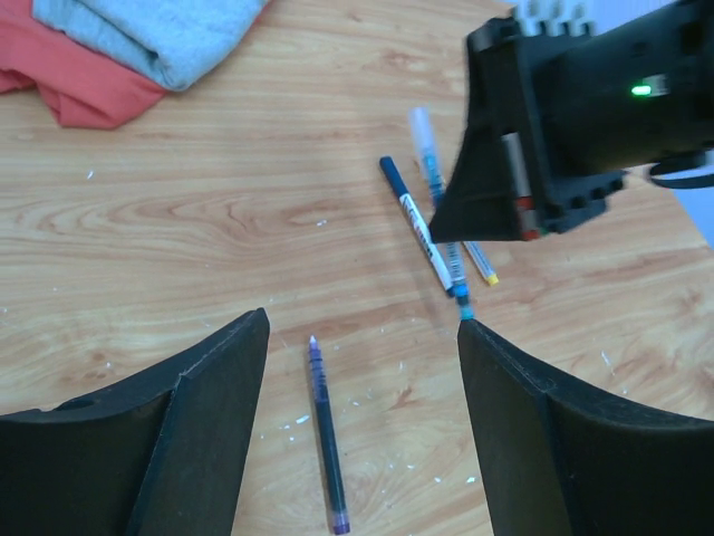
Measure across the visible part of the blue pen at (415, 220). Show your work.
Actual size ≈ 14.0 cm
Edges: (383, 156), (453, 293)
Size in the image = √((453 - 383)² + (293 - 156)²) = 154 px
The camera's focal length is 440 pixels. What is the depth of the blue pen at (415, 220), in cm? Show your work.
Depth = focal length × actual size / size in the image = 440 × 14.0 / 154 = 40.0 cm
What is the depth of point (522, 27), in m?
0.18
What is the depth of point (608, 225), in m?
0.50
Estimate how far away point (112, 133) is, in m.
0.32
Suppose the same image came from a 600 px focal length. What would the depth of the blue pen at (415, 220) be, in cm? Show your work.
Depth = focal length × actual size / size in the image = 600 × 14.0 / 154 = 54.5 cm
